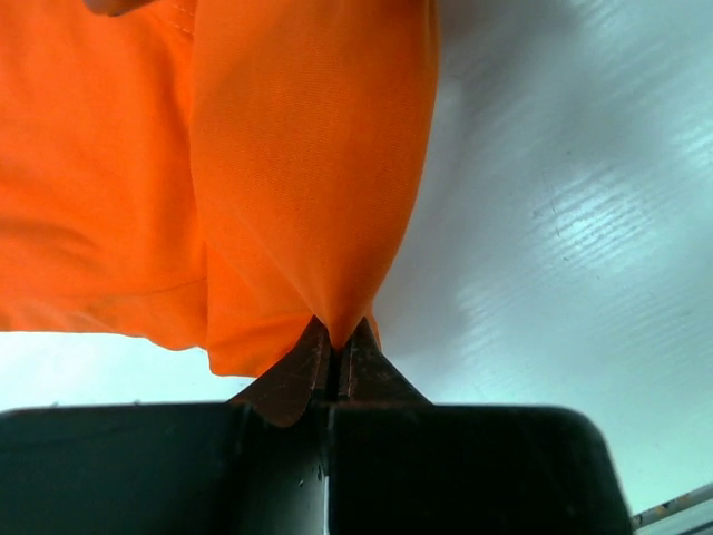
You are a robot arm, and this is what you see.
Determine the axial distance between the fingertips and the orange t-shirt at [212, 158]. 3.0 cm
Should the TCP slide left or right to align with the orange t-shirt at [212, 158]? left
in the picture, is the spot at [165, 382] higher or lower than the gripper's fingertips lower
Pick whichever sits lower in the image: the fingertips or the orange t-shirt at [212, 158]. the fingertips
